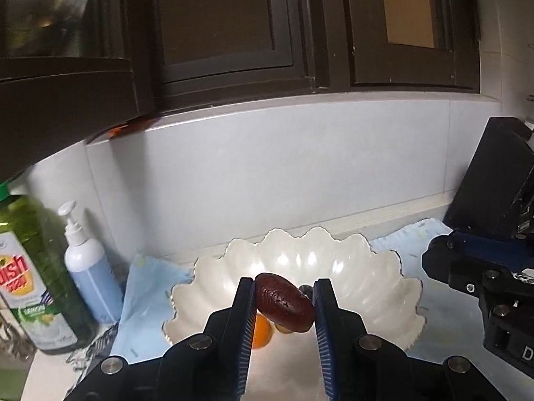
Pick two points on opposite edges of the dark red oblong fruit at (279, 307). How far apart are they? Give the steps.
Real size ~ 1.6 cm
Edge pixels: (271, 320), (294, 286)
Size in pixels = sqrt((294 - 271)**2 + (320 - 286)**2) = 41 px
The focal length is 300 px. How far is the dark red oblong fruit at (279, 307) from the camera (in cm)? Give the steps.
Depth = focal length * real size / size in pixels = 300 * 1.6 / 41 = 11.7 cm
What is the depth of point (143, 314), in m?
0.372
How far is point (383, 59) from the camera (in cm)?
45.2
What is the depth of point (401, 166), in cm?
47.3
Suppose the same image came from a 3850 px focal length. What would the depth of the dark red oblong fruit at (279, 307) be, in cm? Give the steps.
Depth = focal length * real size / size in pixels = 3850 * 1.6 / 41 = 150.2 cm
